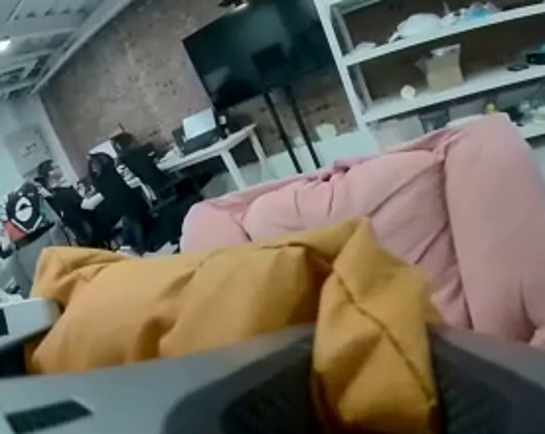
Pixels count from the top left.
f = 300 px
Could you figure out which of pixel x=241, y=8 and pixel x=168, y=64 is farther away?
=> pixel x=168, y=64
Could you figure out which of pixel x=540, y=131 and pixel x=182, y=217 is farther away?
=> pixel x=182, y=217
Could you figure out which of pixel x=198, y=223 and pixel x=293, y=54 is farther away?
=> pixel x=293, y=54
